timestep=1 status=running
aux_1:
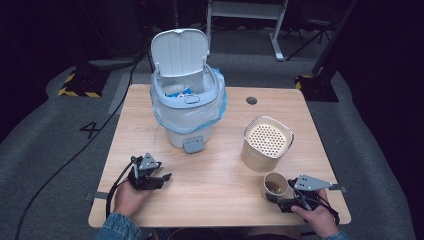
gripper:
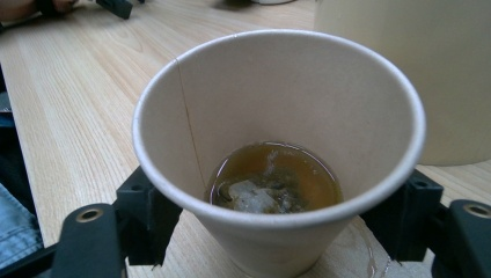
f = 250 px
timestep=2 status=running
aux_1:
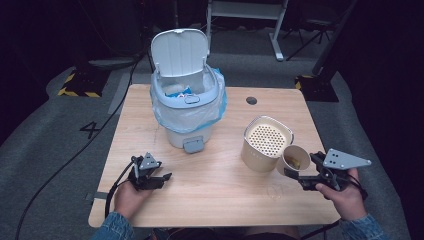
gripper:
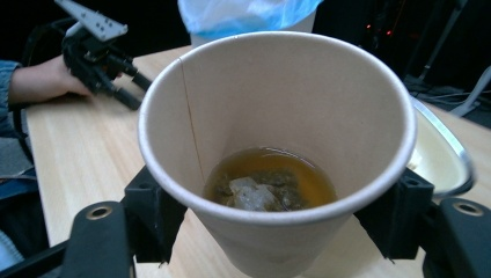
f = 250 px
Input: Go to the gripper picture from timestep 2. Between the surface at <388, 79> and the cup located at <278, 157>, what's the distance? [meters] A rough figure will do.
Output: I get 0.08 metres.
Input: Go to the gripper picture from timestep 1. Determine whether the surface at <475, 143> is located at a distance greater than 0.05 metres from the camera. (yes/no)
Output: Yes
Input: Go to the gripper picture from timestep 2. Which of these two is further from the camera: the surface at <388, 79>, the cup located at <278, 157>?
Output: The more distant is the cup located at <278, 157>.
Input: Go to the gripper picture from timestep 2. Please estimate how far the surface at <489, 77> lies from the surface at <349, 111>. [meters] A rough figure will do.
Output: Best guess: 2.03 metres.
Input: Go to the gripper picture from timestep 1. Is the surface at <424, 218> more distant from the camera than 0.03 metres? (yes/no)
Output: Yes
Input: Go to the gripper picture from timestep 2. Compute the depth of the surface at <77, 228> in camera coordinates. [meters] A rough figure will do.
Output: About 0.06 metres from the camera.
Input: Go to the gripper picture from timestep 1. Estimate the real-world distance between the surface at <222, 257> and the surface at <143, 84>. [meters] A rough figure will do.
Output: They're about 0.17 metres apart.
